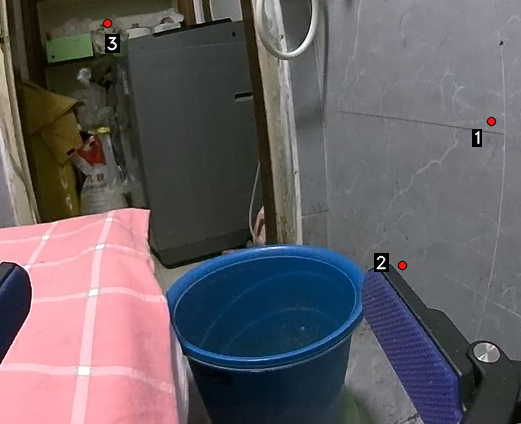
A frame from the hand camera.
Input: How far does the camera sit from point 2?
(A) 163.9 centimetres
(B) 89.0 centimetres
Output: (B)
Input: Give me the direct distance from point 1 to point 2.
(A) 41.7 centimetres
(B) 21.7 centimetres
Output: (A)
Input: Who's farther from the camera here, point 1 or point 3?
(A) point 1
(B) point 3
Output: (B)
